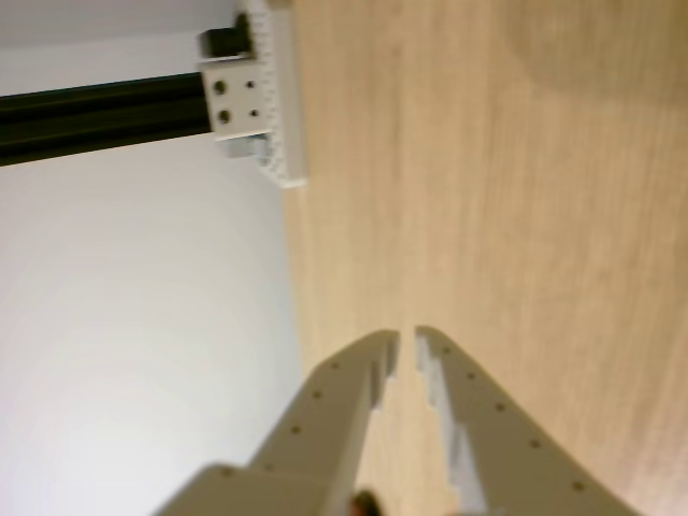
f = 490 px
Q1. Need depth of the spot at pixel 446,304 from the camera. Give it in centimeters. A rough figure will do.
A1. ~25 centimeters

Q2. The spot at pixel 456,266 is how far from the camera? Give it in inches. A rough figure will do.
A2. ~9 inches

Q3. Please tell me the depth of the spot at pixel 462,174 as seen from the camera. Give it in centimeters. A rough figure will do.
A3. ~22 centimeters

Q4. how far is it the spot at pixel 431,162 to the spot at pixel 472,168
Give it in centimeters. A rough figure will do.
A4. ~3 centimeters

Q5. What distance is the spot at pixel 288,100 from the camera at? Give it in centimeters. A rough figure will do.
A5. ~36 centimeters

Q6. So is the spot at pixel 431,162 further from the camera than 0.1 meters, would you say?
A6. yep

